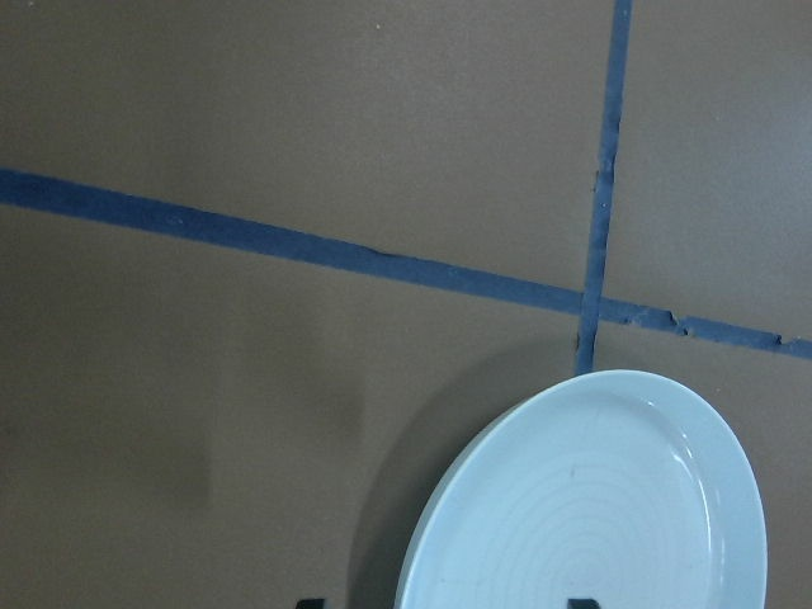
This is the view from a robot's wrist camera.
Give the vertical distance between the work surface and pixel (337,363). Its height is 0.0 cm.
